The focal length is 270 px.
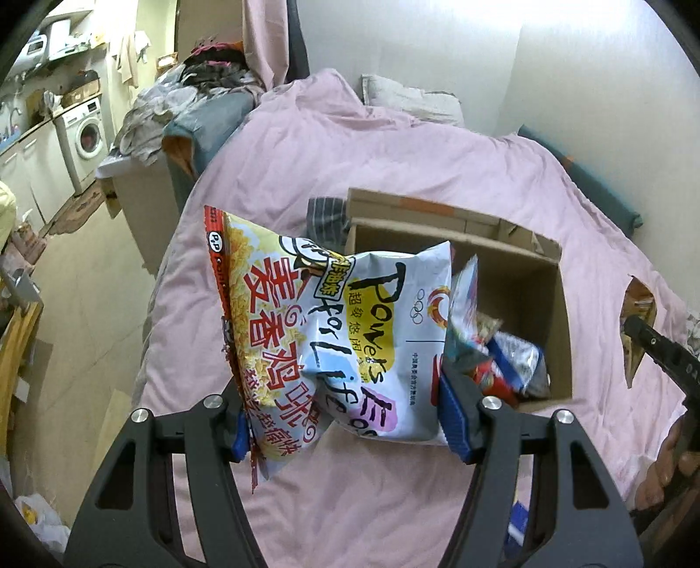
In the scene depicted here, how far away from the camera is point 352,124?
824 millimetres

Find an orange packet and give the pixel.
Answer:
(639, 306)

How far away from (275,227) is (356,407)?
414mm

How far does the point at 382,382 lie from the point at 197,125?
0.47 meters

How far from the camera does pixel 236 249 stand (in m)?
0.08

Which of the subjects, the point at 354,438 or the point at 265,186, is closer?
the point at 354,438

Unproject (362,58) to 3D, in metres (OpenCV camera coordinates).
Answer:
(0.057, -1.251, 1.130)

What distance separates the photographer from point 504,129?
1.38m

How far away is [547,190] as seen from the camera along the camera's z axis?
2.507 ft

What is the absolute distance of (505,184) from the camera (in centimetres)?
73.6

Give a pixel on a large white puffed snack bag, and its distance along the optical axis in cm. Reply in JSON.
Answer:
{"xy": [333, 332], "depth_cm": 8.9}

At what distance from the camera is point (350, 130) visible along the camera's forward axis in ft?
2.67

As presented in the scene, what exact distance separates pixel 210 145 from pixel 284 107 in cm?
31.0

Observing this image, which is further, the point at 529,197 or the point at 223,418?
the point at 529,197

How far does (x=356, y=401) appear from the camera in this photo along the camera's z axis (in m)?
0.08

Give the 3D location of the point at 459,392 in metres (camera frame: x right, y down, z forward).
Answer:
(0.036, 0.037, 0.080)

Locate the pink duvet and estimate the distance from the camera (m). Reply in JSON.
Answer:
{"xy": [394, 503], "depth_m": 0.200}

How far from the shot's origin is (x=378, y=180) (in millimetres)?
622

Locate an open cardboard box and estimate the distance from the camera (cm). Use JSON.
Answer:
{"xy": [525, 280], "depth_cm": 32.5}

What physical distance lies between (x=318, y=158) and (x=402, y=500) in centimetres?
68.4

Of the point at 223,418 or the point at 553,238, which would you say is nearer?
the point at 223,418
